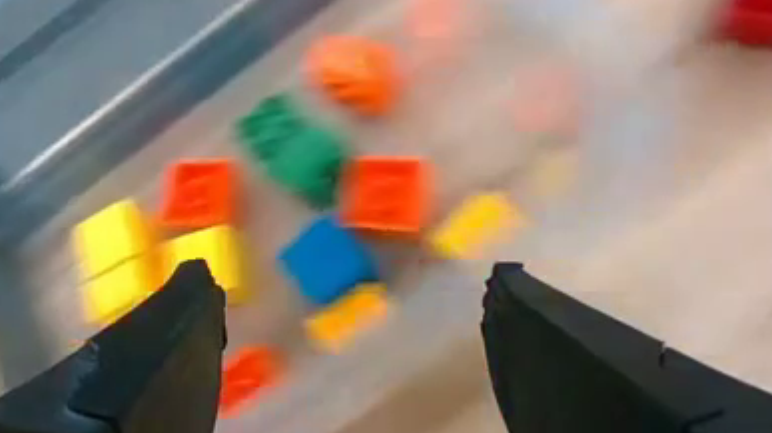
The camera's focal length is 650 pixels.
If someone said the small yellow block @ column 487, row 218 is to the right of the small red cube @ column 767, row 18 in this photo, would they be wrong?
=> Yes
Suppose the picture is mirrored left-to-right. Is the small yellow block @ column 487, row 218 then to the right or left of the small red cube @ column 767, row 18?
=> Right
